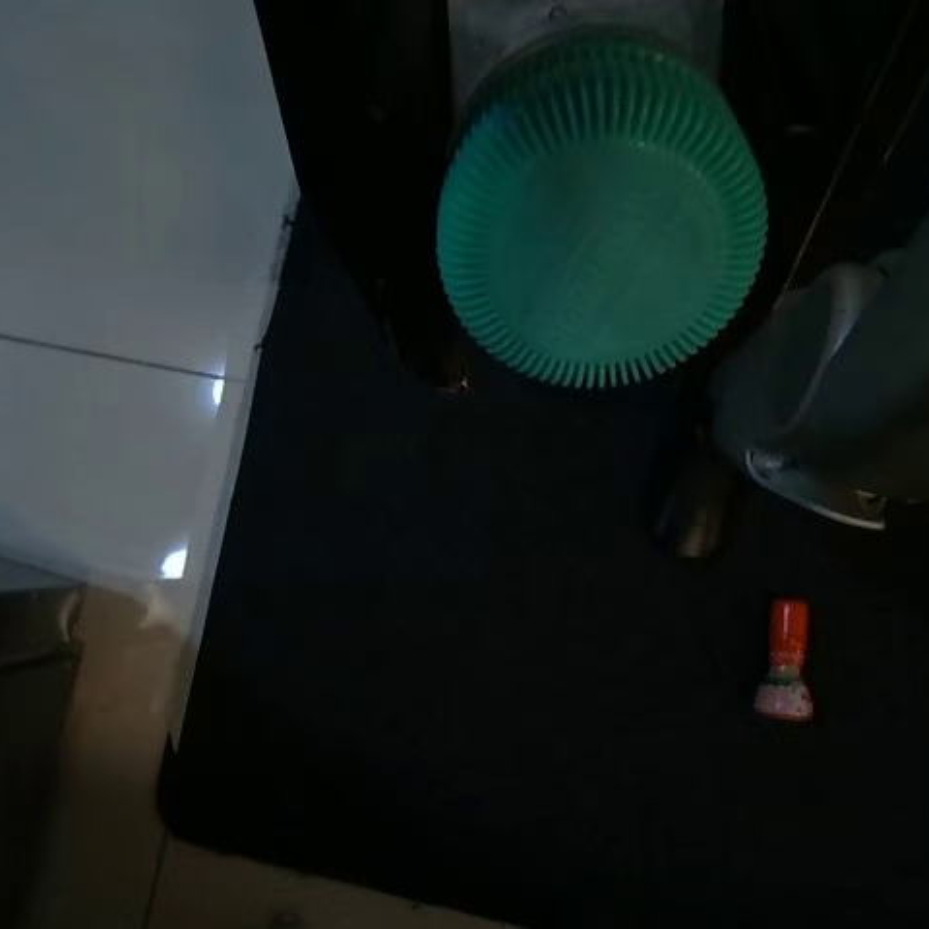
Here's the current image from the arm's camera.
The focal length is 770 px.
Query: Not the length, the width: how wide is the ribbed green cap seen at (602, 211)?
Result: Close to 30 millimeters.
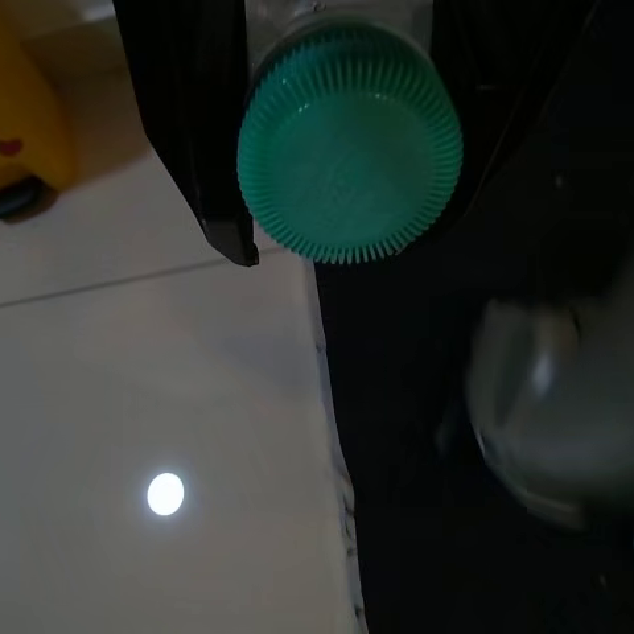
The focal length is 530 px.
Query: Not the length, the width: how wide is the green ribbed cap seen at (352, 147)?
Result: Close to 30 millimeters.
